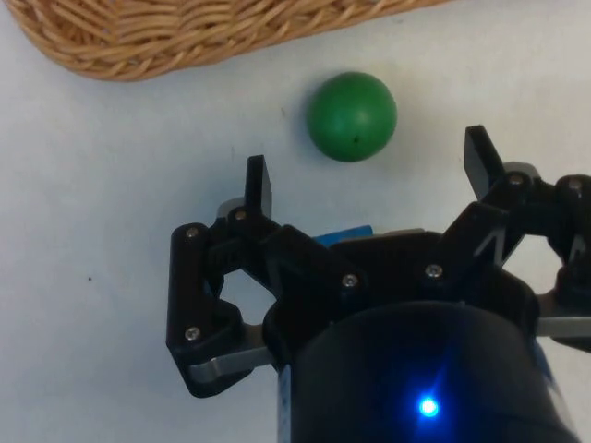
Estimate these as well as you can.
Operator: If the basket @ (x=122, y=41) were pushed sideways toward the image's middle, would it go right or left?
1. right 2. left
Robot: 1
Operator: If you guide a person facing the camera toward the basket @ (x=122, y=41) by clock directions, with 12 straight ahead, is it closer to 9 o'clock or 3 o'clock?
1. 9 o'clock 2. 3 o'clock
Robot: 2
